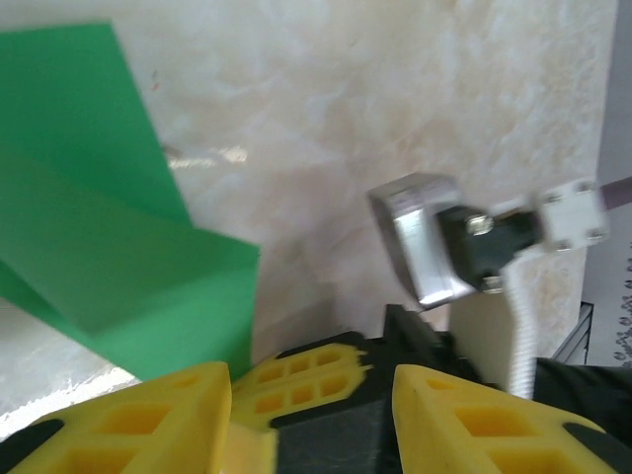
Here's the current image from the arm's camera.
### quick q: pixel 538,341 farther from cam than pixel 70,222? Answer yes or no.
yes

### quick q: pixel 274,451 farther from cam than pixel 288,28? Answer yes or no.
no

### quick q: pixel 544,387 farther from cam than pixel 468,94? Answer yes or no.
no

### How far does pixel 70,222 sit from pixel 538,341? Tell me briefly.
Straight line: 47.9 centimeters.

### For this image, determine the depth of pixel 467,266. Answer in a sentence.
Pixel 467,266 sits about 10.6 centimeters away.

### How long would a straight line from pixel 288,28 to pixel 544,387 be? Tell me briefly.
~15.8 centimeters

